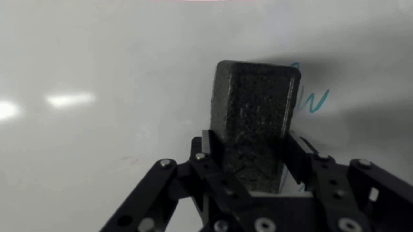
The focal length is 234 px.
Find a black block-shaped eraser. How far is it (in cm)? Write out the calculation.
Position in the image: (258, 106)
Opposite edges: (210, 118), (287, 131)
Size in the image = sqrt((287 - 210)**2 + (131 - 118)**2) = 78 px
True size ~ 5.2 cm
Distance = focal length * true size / size in the image = 234 * 5.2 / 78 = 15.6 cm
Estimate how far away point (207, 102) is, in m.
0.198
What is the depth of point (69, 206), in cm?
18.5
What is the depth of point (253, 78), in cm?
14.1
